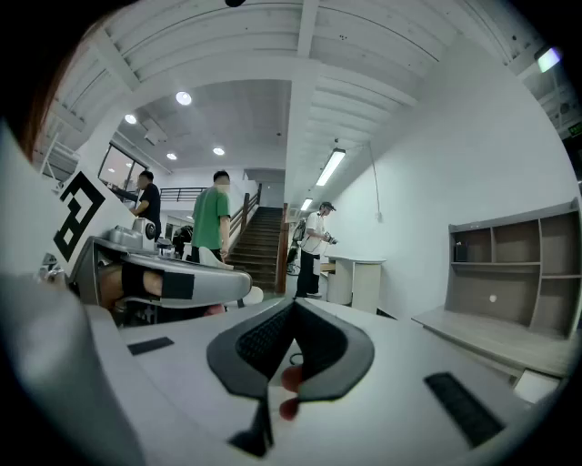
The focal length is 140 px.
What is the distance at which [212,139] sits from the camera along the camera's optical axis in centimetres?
458.0

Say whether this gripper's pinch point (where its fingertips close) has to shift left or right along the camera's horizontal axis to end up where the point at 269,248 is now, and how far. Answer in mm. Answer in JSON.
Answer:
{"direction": "left", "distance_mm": 637}

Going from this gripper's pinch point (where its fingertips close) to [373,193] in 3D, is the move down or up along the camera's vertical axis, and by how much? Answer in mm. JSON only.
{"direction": "up", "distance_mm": 635}

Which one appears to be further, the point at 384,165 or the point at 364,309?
the point at 384,165

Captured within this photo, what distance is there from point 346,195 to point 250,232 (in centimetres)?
277.9

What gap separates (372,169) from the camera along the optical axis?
71.81 inches

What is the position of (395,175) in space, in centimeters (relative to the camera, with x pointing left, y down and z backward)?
(-119.8, -69.6, -137.3)

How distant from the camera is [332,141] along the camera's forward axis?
6.453 feet

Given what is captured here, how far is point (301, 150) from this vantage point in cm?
224.9

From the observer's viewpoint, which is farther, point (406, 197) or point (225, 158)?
point (225, 158)

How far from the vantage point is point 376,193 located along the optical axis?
1.76 m

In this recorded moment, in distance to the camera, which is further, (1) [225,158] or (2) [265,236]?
(1) [225,158]

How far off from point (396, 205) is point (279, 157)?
5.85 meters

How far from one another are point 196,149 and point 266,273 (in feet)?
21.62

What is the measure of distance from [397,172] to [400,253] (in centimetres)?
93.6

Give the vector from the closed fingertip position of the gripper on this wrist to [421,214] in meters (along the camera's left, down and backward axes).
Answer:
(-1.200, -0.231, -0.923)

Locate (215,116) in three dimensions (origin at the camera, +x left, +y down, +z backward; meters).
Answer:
(2.727, -3.999, -3.519)

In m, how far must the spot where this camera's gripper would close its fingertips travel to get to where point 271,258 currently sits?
3.09

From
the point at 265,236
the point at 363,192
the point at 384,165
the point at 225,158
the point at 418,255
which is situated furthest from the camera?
the point at 225,158

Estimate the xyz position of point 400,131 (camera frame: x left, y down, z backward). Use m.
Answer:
(-1.245, -1.203, -1.170)

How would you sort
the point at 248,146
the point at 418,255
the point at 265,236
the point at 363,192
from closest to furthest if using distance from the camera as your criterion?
the point at 418,255
the point at 363,192
the point at 265,236
the point at 248,146

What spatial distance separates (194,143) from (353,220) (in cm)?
698.4

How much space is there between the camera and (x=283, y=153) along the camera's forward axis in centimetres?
564.8

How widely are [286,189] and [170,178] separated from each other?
23.921 ft

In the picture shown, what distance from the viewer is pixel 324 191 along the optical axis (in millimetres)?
3955

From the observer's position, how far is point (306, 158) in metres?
2.49

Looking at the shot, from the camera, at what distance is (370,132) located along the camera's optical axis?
1653 mm
